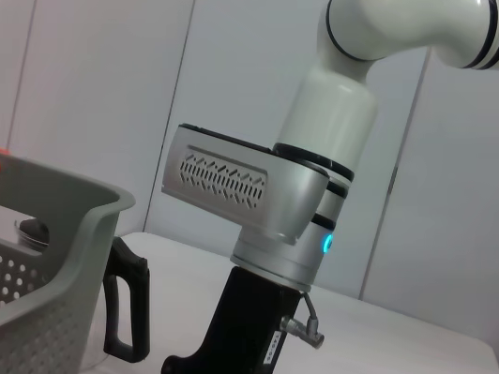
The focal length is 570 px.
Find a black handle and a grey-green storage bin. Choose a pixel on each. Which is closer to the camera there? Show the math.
Black handle: at (124, 265), depth ≈ 49.8 cm
Grey-green storage bin: at (30, 299), depth ≈ 27.1 cm
Depths: 27.1 < 49.8
Closer to the camera: grey-green storage bin
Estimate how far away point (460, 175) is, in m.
0.87
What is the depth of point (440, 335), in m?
0.84
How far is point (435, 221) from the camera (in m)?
0.88
